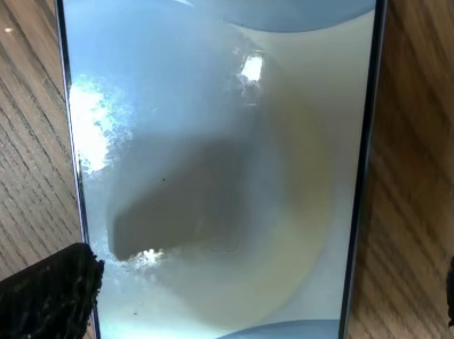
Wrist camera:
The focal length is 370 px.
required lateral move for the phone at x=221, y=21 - Left
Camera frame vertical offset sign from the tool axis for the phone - Up
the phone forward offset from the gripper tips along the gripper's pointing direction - 0.016 m
